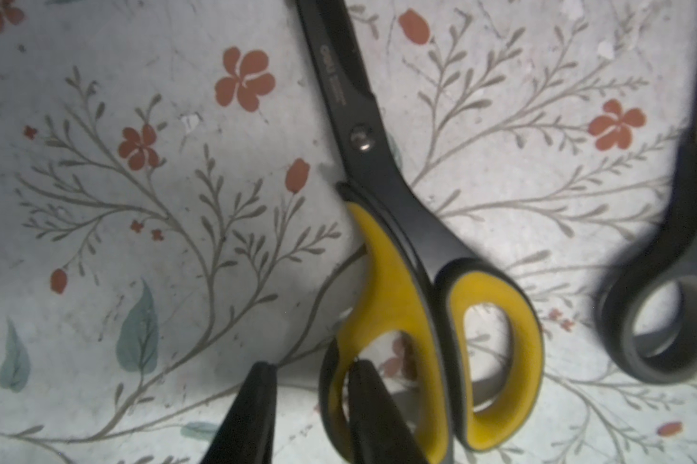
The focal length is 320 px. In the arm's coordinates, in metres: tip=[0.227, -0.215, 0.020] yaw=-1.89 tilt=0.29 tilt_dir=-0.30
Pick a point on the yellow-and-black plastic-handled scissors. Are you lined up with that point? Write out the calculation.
Yellow-and-black plastic-handled scissors: pixel (429, 277)
Spot straight below the gripper: (308, 358)
Offset right in the picture ≈ 0.034 m
Offset up in the picture ≈ 0.030 m
Picture right, in the arm's axes = (cos(yaw), sin(yaw)) = (cos(-1.89), sin(-1.89)) = (-0.314, -0.949)
Picture up, in the arm's axes = (-sin(yaw), cos(yaw)) = (0.949, -0.314)
Move = offset right × picture right + offset up × picture up = 0.034 × (-0.314, -0.949) + 0.030 × (0.949, -0.314) = (0.018, -0.042) m
Target = tip + move = (0.227, -0.215) + (0.018, -0.042) = (0.245, -0.257) m
Length of the move = √(0.018² + (-0.042)²) = 0.046 m
Lined up (within 0.02 m)? 0.046 ≥ 0.02, so no
